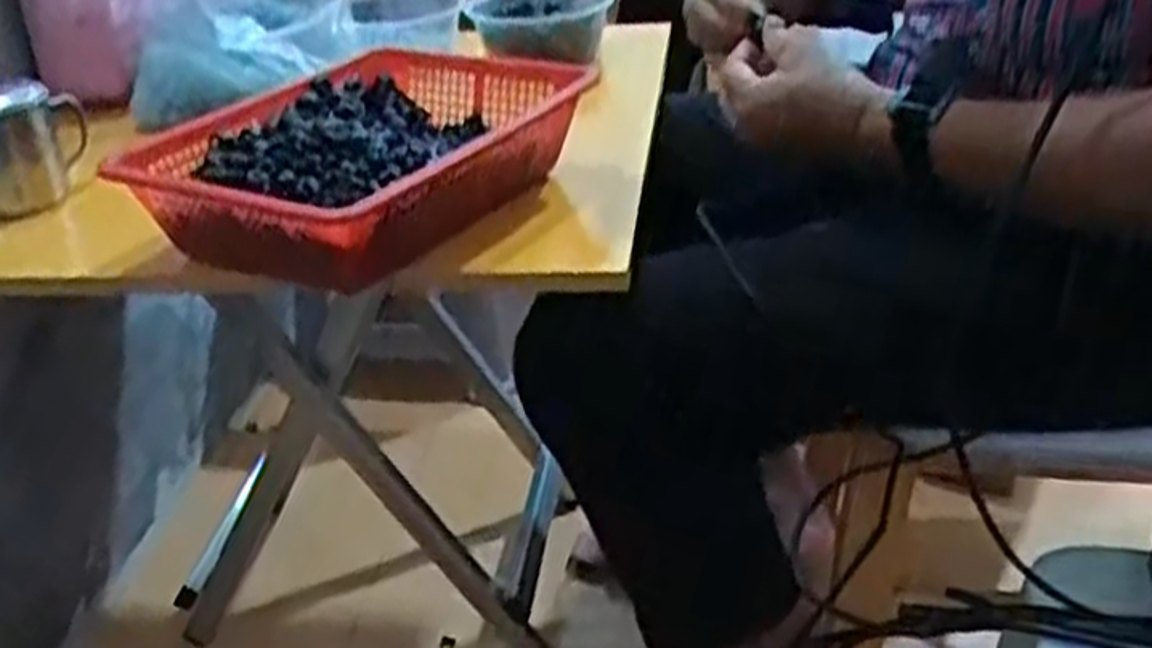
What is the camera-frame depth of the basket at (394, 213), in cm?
89.9
